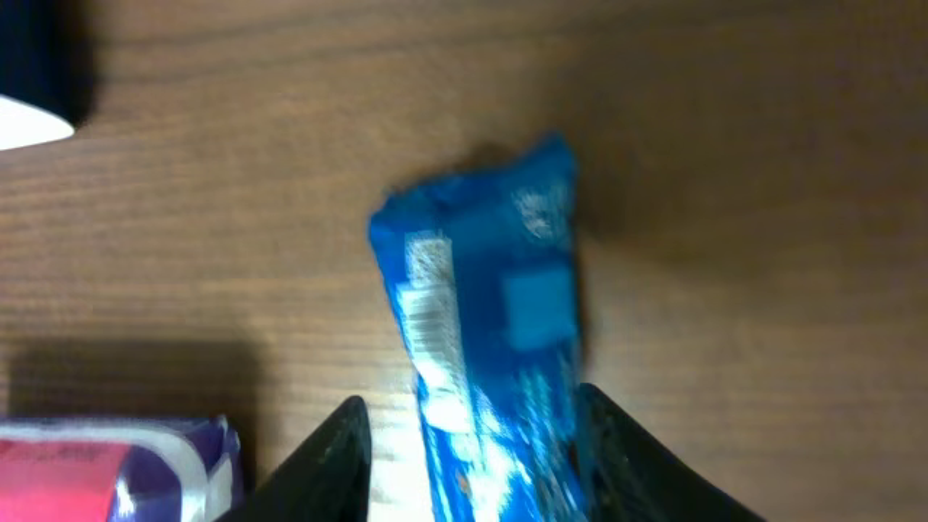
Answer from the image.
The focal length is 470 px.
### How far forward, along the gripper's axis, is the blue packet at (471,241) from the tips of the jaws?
0.037 metres in the pointing direction.

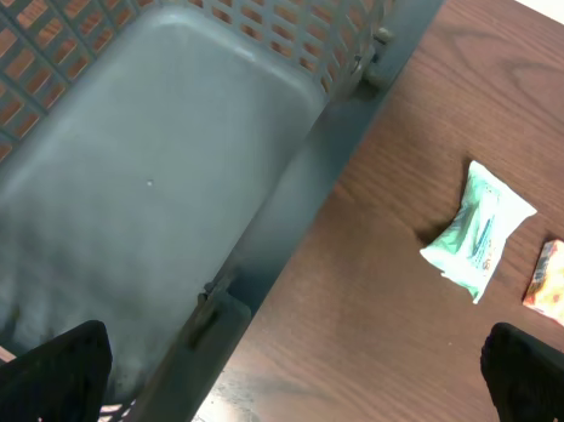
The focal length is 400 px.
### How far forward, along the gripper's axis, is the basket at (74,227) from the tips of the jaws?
0.251 metres in the pointing direction.

